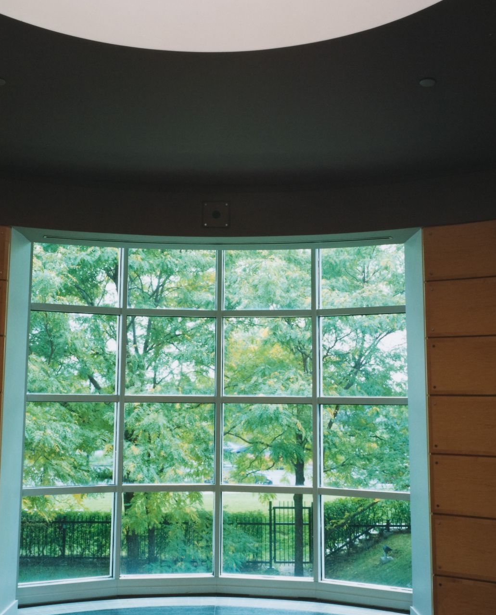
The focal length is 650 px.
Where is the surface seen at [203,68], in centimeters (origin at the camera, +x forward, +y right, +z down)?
(331, -23, -122)

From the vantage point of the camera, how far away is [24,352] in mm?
5276

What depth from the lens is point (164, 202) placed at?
5.25 m

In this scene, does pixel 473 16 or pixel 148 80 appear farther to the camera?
pixel 148 80

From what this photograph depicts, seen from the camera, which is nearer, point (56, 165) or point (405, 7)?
point (405, 7)

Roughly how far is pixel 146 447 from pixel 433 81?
3952mm

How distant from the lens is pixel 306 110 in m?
3.83

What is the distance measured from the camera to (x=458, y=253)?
4826 mm

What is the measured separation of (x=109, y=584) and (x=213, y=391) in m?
1.87

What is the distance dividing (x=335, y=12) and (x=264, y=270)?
3.15 m

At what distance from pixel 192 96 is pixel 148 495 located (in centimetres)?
369

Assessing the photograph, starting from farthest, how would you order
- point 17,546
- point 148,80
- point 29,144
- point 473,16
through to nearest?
point 17,546
point 29,144
point 148,80
point 473,16

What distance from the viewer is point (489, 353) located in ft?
15.3

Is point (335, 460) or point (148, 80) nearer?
point (148, 80)

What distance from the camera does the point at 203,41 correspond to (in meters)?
3.16

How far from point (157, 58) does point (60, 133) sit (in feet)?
3.93

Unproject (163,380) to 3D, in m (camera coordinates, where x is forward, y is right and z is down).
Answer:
(5.99, -0.77, 0.66)

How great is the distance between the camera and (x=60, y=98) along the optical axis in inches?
143

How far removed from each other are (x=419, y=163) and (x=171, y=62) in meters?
2.21

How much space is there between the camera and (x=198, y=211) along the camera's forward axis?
5.27m

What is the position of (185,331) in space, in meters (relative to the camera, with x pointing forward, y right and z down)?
(6.05, -0.58, 0.22)

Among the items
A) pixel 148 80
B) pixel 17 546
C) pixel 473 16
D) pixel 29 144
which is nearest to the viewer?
pixel 473 16

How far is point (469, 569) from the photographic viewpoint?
182 inches
